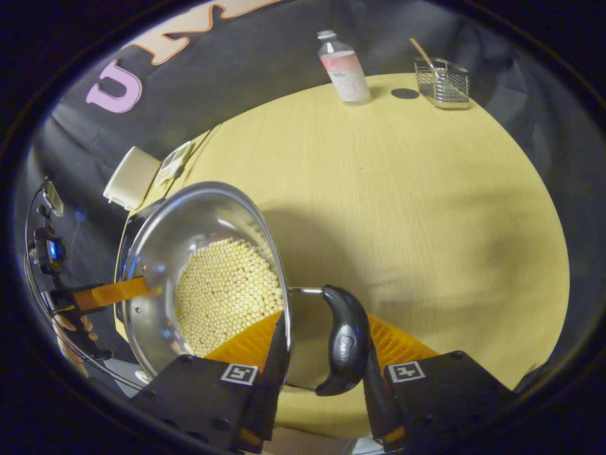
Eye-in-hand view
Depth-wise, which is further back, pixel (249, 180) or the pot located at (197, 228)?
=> pixel (249, 180)
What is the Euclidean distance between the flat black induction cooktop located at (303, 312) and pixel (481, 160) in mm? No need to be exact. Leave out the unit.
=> Flat black induction cooktop not found.
